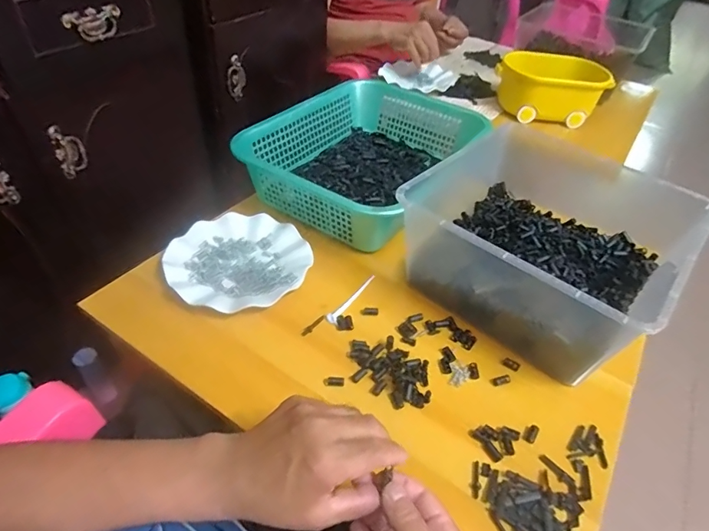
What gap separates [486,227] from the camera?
668 millimetres

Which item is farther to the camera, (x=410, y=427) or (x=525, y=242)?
(x=525, y=242)

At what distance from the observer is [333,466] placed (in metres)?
0.313

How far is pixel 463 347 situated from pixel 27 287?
0.770m

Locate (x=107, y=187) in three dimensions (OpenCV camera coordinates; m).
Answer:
(-0.489, -0.154, 0.894)

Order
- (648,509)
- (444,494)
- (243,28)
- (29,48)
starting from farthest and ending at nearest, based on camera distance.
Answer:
(648,509) → (243,28) → (29,48) → (444,494)

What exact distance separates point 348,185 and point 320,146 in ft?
0.498

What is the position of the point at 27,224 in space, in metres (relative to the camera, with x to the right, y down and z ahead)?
(-0.599, -0.075, 0.829)

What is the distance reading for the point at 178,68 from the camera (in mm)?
834

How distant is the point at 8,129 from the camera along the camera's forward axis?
67.9 cm

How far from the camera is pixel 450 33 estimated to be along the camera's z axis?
125.0cm

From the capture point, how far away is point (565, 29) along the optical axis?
1.792 meters

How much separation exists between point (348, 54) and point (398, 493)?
111.4 cm

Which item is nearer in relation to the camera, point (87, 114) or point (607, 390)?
point (607, 390)

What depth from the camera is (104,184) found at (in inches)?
34.95

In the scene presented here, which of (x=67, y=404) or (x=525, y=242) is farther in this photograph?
(x=525, y=242)

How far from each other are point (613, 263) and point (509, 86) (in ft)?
1.895

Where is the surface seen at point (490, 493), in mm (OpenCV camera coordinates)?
(127, 213, 422)

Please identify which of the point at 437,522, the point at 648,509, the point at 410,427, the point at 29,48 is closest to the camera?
the point at 437,522

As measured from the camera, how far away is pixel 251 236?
653 millimetres

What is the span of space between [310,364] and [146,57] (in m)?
0.610

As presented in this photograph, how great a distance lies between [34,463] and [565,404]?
491 mm

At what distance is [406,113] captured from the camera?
0.887 m
